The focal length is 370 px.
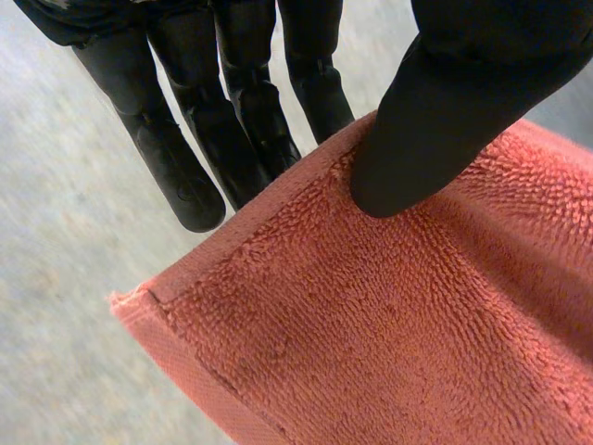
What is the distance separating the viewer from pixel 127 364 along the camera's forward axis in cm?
57.3

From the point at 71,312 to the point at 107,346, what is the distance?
0.075m

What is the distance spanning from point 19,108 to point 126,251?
27.6 cm

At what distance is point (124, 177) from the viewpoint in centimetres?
61.1

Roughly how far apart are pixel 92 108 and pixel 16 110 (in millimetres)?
106

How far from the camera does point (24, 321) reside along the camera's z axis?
53.2 centimetres

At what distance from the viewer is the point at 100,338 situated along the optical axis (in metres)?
0.565

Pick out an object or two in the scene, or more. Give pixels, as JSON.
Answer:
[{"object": "towel", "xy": [389, 315]}]

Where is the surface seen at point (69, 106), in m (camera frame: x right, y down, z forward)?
(-0.375, -0.197, 0.594)

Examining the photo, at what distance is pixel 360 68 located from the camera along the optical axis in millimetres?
832

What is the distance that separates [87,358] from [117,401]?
82 mm

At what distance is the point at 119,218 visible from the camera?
1.966 feet

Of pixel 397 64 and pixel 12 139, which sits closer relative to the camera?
pixel 12 139

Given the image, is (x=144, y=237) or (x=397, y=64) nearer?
(x=144, y=237)

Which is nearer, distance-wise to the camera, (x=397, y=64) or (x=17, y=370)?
(x=17, y=370)

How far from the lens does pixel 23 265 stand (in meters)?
0.541

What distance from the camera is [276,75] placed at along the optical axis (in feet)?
2.451

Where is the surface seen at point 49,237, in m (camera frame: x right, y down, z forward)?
(-0.384, 0.019, 0.558)
